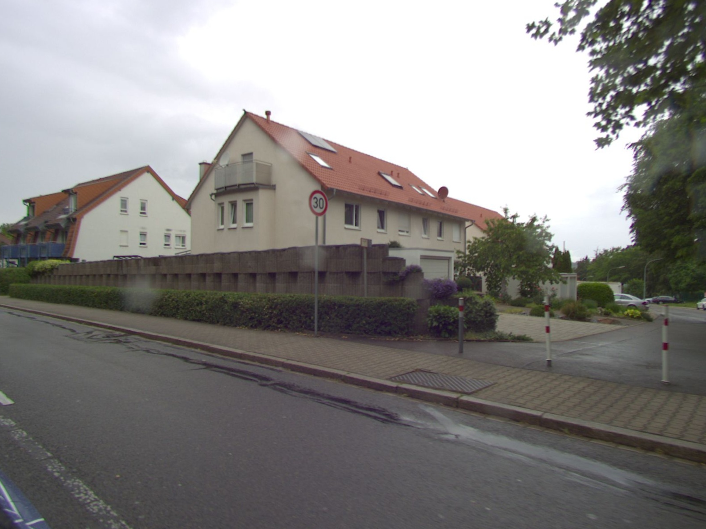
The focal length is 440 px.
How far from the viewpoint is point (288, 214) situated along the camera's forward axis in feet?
72.3

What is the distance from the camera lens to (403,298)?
9.89 m

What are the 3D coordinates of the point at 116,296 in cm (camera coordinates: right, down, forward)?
(-920, 123, 1725)

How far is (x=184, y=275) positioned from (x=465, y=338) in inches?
413

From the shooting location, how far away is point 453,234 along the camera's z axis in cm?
3285

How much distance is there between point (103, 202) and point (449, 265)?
33104mm

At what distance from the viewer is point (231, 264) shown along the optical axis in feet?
44.6

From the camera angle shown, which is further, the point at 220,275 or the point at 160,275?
the point at 160,275

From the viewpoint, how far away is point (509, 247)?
27316 millimetres

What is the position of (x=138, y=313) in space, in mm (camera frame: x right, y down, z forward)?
(-7712, 1726, 15944)

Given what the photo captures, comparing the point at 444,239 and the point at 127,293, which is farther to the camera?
the point at 444,239

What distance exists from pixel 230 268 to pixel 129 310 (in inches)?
203

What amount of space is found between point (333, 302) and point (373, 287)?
1.04 metres

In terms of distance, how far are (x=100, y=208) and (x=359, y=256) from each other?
3508 centimetres

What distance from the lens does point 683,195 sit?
2291 centimetres

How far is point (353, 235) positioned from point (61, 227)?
2751cm

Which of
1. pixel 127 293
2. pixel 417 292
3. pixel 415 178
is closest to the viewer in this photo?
pixel 417 292

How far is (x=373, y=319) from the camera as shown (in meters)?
9.84

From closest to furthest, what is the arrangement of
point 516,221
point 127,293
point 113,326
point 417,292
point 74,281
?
point 417,292 < point 113,326 < point 127,293 < point 74,281 < point 516,221

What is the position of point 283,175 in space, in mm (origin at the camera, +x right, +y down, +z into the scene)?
(-3522, -4374, 22306)

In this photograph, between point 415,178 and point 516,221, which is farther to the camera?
point 415,178

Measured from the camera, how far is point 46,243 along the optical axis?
39468mm

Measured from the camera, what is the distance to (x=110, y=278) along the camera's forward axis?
2028 cm
